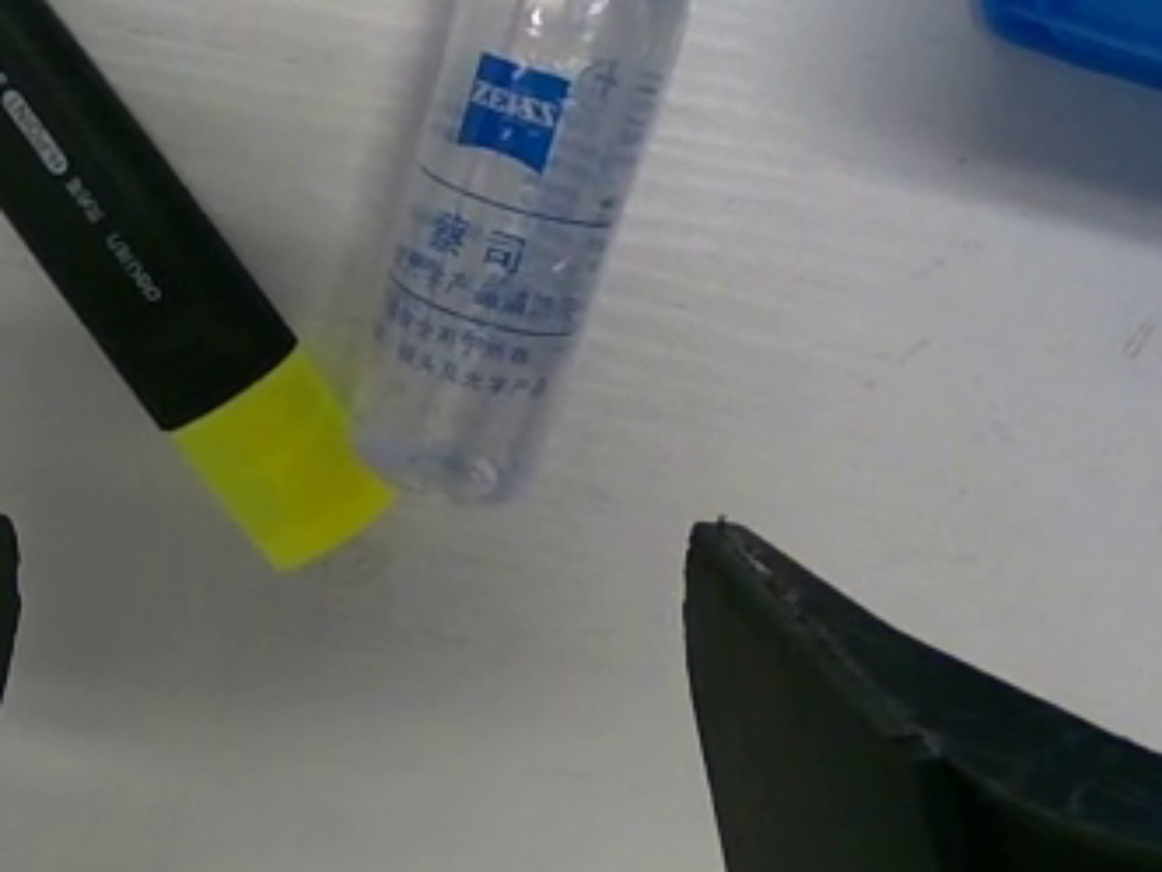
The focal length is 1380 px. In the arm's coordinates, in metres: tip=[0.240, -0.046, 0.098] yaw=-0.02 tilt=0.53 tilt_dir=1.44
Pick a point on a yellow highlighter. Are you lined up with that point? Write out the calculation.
Yellow highlighter: pixel (89, 190)
Spot straight below the gripper: (332, 306)
Error right in the picture: about -0.036 m
Error up in the picture: about 0.023 m
Picture right, in the arm's axes = (cos(yaw), sin(yaw)) = (cos(-0.02), sin(-0.02)) = (1.000, -0.020)
Picture up, in the arm's axes = (-sin(yaw), cos(yaw)) = (0.020, 1.000)
Move = error right * picture right + error up * picture up = -0.036 * (1.000, -0.020) + 0.023 * (0.020, 1.000) = (-0.036, 0.024) m
Goal = tip + move = (0.240, -0.046) + (-0.036, 0.024) = (0.204, -0.022) m
Distance to move = sqrt((-0.036)^2 + 0.024^2) = 0.043 m
Lined up (within 0.02 m)? 0.043 >= 0.02, so no
